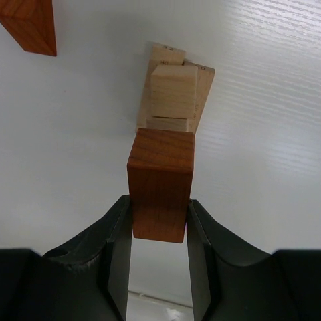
> The surface at column 144, row 100 is how far from the camera?
1. 98 centimetres 2. 47 centimetres 3. 22 centimetres
3
> The surface at column 28, row 199 is how far from the camera?
1. 32 centimetres 2. 16 centimetres
1
> The reddish-brown block at column 159, row 181 is how far from the camera?
1. 52 centimetres 2. 25 centimetres 3. 12 centimetres
3
> The surface at column 193, row 242 is how far from the camera?
1. 18 centimetres 2. 2 centimetres 3. 9 centimetres 4. 4 centimetres
3
> The surface at column 250, row 19 is how far from the camera?
1. 50 centimetres 2. 84 centimetres 3. 18 centimetres 4. 30 centimetres
3
